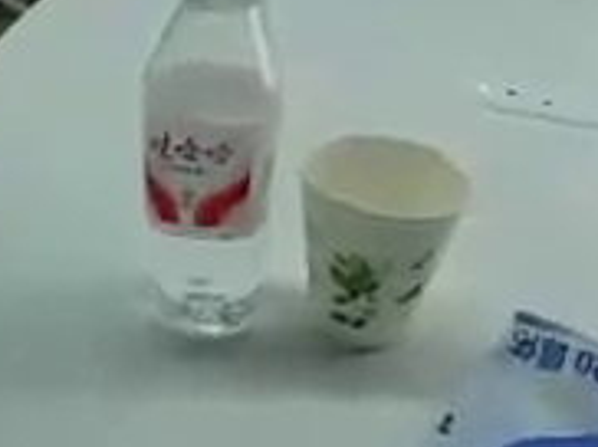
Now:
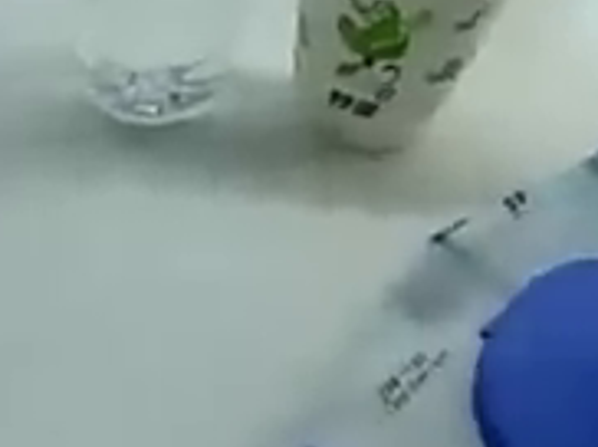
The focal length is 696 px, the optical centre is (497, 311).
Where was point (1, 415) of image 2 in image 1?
out of view
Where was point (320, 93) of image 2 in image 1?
[325, 312]
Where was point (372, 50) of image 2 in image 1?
[356, 288]
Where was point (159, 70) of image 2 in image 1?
[210, 296]
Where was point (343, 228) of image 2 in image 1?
[345, 413]
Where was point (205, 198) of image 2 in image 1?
[252, 396]
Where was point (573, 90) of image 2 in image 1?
[538, 268]
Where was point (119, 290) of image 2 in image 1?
out of view
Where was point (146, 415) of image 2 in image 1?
out of view
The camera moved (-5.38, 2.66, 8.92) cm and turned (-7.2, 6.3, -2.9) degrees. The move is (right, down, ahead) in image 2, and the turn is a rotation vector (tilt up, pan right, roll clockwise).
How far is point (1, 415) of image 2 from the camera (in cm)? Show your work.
Same point in image 1: out of view, so can't triangulate
Estimated depth ≈ 11.9 cm
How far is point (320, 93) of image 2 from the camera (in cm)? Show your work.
Same point in image 1: (325, 312)
Lens distortion: too large to triangulate
Estimated depth ≈ 20.7 cm
